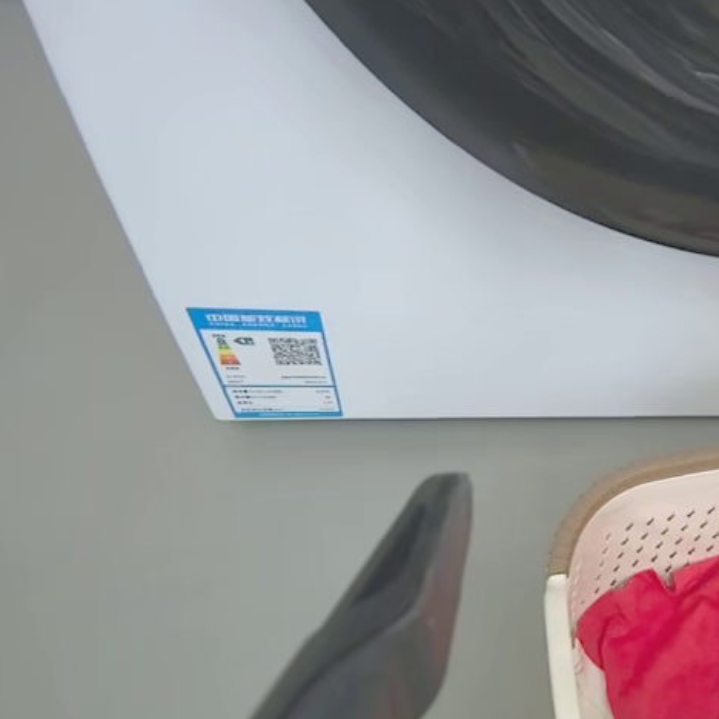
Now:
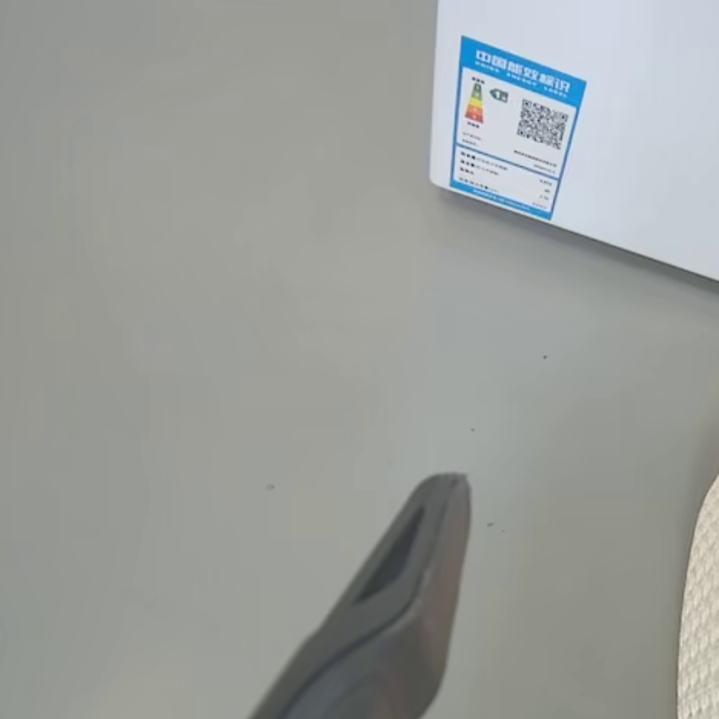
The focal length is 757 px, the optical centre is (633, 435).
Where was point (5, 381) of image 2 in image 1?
out of view
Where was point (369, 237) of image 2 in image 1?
[166, 484]
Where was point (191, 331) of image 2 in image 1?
[8, 642]
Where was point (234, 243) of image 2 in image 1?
[29, 536]
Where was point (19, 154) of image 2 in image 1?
out of view
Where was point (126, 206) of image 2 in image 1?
out of view
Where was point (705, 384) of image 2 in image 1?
[533, 520]
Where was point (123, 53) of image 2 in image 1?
out of view
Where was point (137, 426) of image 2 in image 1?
out of view
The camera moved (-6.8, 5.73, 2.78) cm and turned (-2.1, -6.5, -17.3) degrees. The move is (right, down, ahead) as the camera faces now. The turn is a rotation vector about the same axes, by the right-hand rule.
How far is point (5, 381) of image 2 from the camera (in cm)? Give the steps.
Same point in image 1: out of view, so can't triangulate
Estimated depth ≈ 38.7 cm
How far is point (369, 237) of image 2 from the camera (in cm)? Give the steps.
Same point in image 1: (166, 484)
Lens distortion: small
Corrected for the turn = (166, 484) rotated by (2.1, 6.5, 17.3) degrees = (286, 334)
Parallax in y = 334 − 237 = 97 px
Pixels from centre = 334 − 435 = -101 px
Depth = (focal length × move down − pixels from centre × move ahead) ÷ parallax = (757 × 5.73 − (-101) × 2.78) ÷ 97 = (4337.61 − (-280.78)) ÷ 97 = 4618.39 ÷ 97 = 47.6 cm
